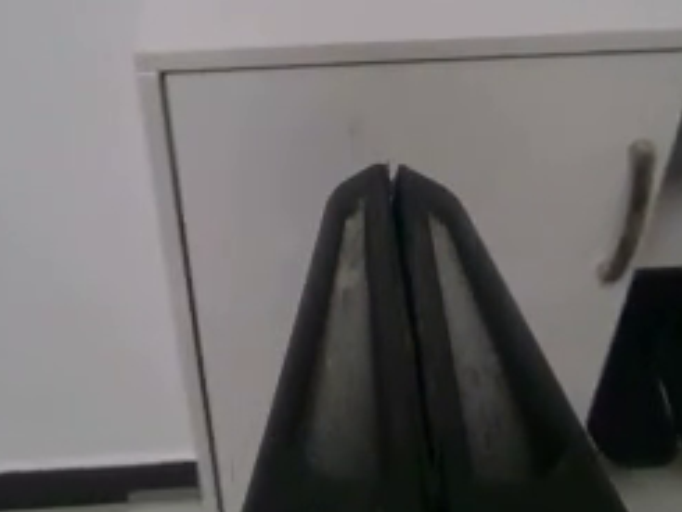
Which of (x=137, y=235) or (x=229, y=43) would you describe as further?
(x=137, y=235)

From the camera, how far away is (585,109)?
42.3 centimetres

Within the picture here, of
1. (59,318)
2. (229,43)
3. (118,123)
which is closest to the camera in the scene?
(229,43)

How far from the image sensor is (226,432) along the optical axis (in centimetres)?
55.0

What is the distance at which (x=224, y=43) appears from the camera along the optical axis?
37.6 centimetres

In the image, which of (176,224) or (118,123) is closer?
(176,224)

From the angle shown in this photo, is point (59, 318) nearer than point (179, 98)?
No

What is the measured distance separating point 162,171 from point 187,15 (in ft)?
0.23

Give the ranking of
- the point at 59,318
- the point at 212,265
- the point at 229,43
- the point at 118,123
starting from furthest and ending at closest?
the point at 59,318, the point at 118,123, the point at 212,265, the point at 229,43

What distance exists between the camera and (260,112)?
39.7cm

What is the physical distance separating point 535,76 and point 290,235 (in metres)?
0.14

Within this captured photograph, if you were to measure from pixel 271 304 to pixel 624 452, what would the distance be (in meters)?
0.39

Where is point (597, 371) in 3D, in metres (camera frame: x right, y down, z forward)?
(0.157, 0.071, 0.567)

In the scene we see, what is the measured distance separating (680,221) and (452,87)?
0.28m

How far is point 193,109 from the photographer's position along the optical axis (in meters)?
0.39

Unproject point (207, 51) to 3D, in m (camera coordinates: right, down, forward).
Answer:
(-0.055, -0.084, 0.374)

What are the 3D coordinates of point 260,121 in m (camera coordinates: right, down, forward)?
(-0.036, -0.059, 0.401)

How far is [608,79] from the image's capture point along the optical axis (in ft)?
1.35

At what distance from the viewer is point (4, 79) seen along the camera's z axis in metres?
0.69

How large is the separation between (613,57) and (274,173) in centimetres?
16.0

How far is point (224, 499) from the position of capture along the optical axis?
0.59 meters

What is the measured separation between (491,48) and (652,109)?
9.1 centimetres

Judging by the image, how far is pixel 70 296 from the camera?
85.4cm
